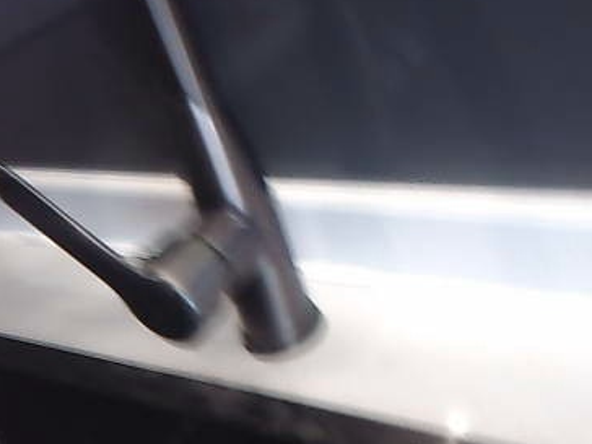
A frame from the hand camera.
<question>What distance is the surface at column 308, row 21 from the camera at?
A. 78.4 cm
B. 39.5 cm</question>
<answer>B</answer>
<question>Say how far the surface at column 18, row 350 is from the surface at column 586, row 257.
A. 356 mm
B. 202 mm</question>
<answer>A</answer>
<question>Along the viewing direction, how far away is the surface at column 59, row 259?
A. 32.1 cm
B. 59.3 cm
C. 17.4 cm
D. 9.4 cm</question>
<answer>B</answer>
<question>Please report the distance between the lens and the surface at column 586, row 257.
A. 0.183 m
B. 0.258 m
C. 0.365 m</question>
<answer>C</answer>
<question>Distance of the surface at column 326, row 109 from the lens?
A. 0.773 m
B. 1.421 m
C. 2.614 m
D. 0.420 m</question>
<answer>D</answer>
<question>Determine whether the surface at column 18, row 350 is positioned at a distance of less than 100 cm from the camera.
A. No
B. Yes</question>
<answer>B</answer>
